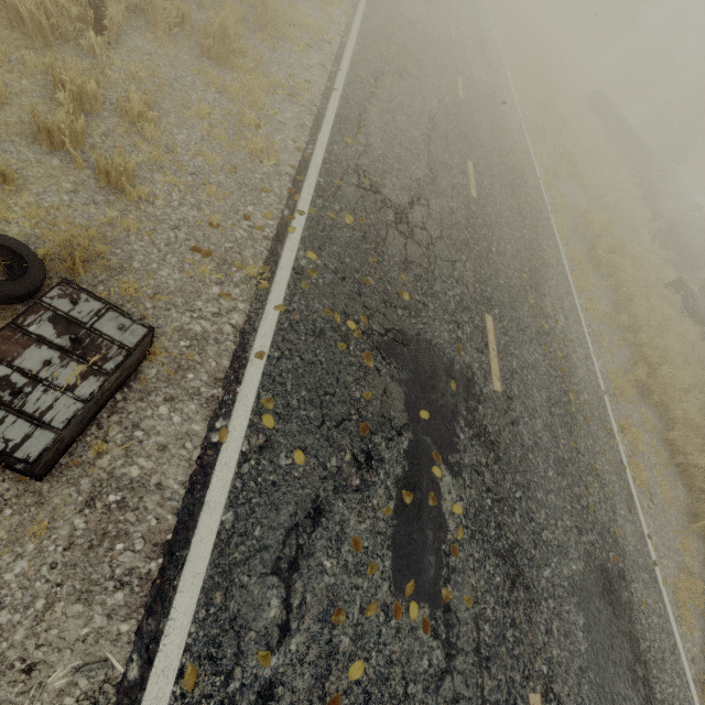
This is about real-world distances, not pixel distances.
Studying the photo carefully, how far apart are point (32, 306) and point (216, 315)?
1.55 meters

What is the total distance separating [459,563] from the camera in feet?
12.7

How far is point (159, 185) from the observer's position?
4.27m

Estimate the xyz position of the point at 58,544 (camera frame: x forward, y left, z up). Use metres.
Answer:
(2.55, 2.12, -1.39)

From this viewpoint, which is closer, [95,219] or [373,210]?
[95,219]

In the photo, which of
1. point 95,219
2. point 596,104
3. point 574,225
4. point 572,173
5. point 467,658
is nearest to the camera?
point 467,658

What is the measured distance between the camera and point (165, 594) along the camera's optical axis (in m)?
2.64

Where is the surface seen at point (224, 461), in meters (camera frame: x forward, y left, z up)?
(3.20, 1.16, -0.98)

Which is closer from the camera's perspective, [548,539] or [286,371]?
[286,371]

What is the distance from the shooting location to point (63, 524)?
103 inches

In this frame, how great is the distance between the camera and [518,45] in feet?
66.9

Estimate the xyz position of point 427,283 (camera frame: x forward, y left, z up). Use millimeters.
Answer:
(5781, -1238, 1129)

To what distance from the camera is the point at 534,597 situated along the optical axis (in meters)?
4.17

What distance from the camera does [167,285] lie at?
3795mm

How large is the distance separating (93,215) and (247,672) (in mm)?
4426

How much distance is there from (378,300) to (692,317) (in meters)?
15.7

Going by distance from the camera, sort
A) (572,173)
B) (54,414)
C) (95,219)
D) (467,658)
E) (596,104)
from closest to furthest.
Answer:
(54,414) < (467,658) < (95,219) < (572,173) < (596,104)

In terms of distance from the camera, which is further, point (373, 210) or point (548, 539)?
point (373, 210)

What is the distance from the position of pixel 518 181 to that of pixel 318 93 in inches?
254

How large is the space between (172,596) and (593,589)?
5.23 metres

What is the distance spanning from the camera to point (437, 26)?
1290 cm

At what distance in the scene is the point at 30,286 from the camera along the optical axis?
2830mm
